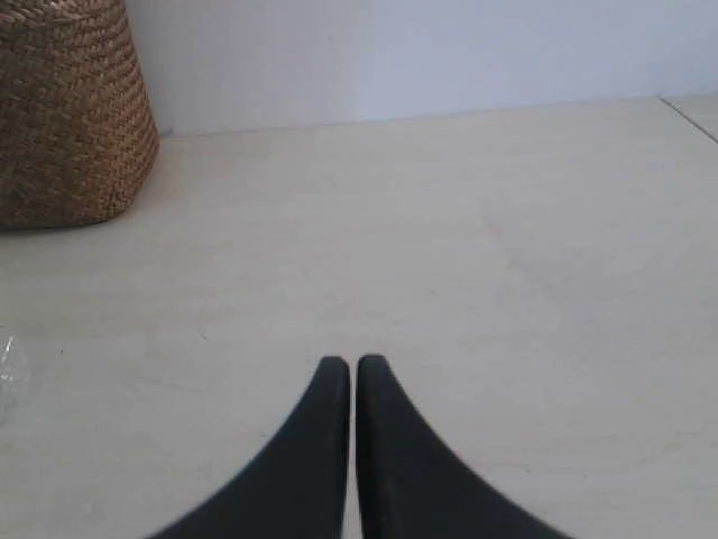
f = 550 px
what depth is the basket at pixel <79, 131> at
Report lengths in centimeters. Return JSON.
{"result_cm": 46.9}
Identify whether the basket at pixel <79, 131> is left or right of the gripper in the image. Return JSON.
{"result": "left"}
